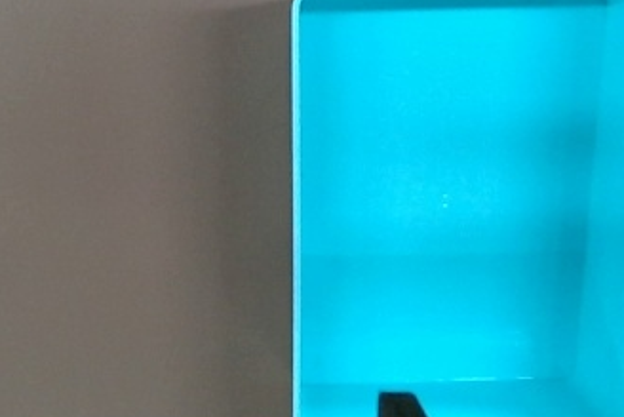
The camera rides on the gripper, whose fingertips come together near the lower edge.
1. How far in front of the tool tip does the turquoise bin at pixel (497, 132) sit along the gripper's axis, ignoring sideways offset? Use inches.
roughly 14.6 in
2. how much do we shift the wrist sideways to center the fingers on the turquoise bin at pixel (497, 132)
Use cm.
21.8 cm right
